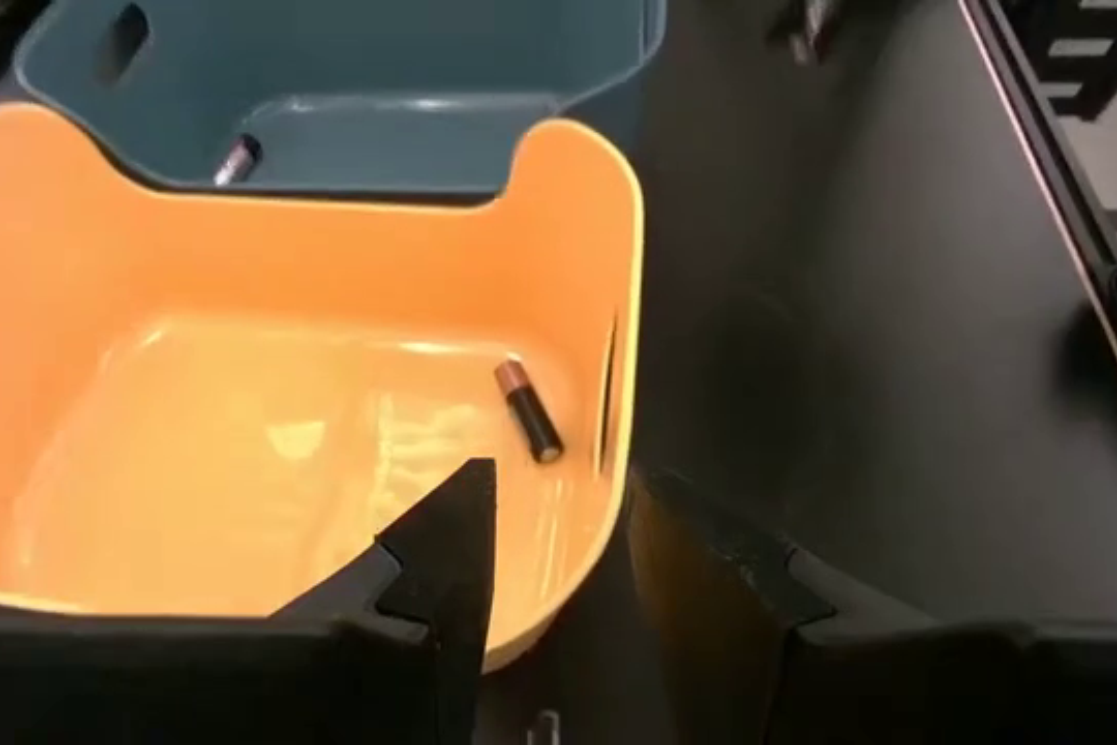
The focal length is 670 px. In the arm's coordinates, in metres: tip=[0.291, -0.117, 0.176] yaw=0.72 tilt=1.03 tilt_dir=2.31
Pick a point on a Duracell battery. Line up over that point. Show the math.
Duracell battery: at (509, 373)
Going straight down, the gripper lands at: (550, 724)
Gap right in the image ≈ -0.013 m
Gap up in the image ≈ 0.140 m
Image right, in the arm's axes = (cos(yaw), sin(yaw)) = (cos(0.72), sin(0.72)) = (0.752, 0.659)
Image up, in the arm's axes = (-sin(yaw), cos(yaw)) = (-0.659, 0.752)
Move = gap right * image right + gap up * image up = -0.013 * (0.752, 0.659) + 0.140 * (-0.659, 0.752) = (-0.102, 0.097) m
Target = tip + move = (0.291, -0.117) + (-0.102, 0.097) = (0.189, -0.020) m
Length of the move = sqrt((-0.102)^2 + 0.097^2) = 0.141 m
Lined up before the move (within 0.02 m)? 0.141 >= 0.02, so no
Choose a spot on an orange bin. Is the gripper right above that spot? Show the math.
Orange bin: at (185, 390)
Going straight down, the gripper lands at: (550, 724)
Gap right in the image ≈ -0.172 m
Gap up in the image ≈ 0.148 m
Image right, in the arm's axes = (cos(yaw), sin(yaw)) = (cos(0.72), sin(0.72)) = (0.752, 0.659)
Image up, in the arm's axes = (-sin(yaw), cos(yaw)) = (-0.659, 0.752)
Move = gap right * image right + gap up * image up = -0.172 * (0.752, 0.659) + 0.148 * (-0.659, 0.752) = (-0.227, -0.002) m
Target = tip + move = (0.291, -0.117) + (-0.227, -0.002) = (0.064, -0.119) m
Length of the move = sqrt((-0.227)^2 + (-0.002)^2) = 0.227 m
Lined up (within 0.02 m)? 0.227 >= 0.02, so no
